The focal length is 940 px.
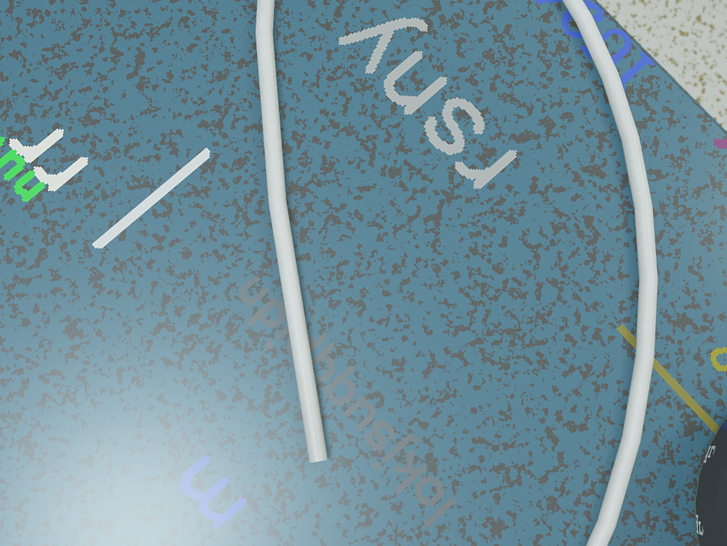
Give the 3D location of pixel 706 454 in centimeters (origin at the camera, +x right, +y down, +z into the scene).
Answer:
(9.5, 5.0, 26.1)

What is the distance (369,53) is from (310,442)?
117 mm

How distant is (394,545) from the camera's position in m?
0.261

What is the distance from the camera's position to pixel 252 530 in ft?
0.860

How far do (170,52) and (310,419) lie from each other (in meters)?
0.118

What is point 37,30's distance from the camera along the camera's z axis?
0.938ft

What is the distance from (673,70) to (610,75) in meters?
1.039

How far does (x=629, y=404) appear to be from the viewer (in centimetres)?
26.4

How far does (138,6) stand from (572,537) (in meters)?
0.202

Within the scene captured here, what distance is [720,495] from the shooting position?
0.243m

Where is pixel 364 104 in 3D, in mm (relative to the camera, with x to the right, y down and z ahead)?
(0, -51, 282)

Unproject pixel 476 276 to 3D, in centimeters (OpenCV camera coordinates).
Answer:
(3.3, 0.1, 27.4)

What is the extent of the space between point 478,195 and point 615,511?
0.097 metres

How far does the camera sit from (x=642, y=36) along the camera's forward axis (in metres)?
1.248

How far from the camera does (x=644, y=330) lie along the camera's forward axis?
0.267 meters

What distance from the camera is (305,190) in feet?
0.912

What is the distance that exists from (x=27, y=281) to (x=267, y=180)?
0.248ft

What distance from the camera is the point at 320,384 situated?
26.9cm
